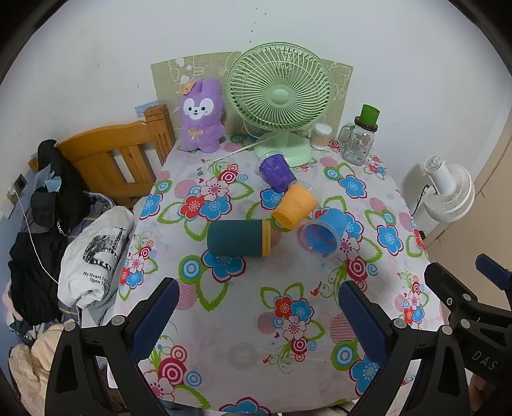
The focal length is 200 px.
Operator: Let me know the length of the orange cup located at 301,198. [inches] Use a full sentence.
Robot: At its longest, the orange cup located at 301,198 measures roughly 3.9 in.
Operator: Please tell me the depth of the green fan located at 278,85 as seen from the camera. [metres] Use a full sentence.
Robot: The green fan located at 278,85 lies at roughly 0.305 m from the camera.
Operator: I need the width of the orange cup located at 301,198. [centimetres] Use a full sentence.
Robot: A gripper closing on the orange cup located at 301,198 needs an opening of about 6.2 cm.
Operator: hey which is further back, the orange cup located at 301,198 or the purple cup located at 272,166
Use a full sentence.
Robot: Between the orange cup located at 301,198 and the purple cup located at 272,166, the more distant from the lens is the purple cup.
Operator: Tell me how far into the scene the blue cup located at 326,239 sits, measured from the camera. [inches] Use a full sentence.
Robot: The depth of the blue cup located at 326,239 is 14.3 in.
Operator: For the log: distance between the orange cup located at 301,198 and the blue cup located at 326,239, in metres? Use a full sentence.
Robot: The actual distance between the orange cup located at 301,198 and the blue cup located at 326,239 is close to 0.092 m.
